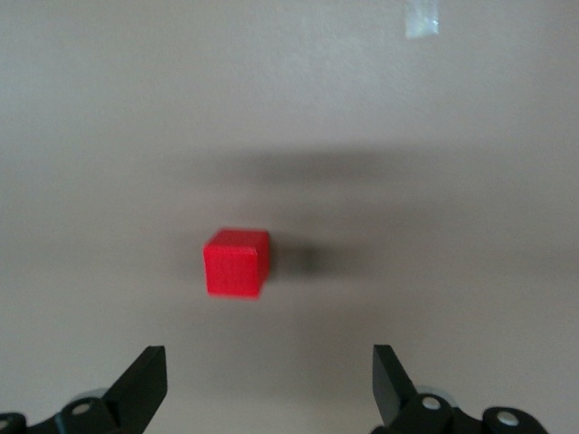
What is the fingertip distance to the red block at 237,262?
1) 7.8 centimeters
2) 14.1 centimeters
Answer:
2
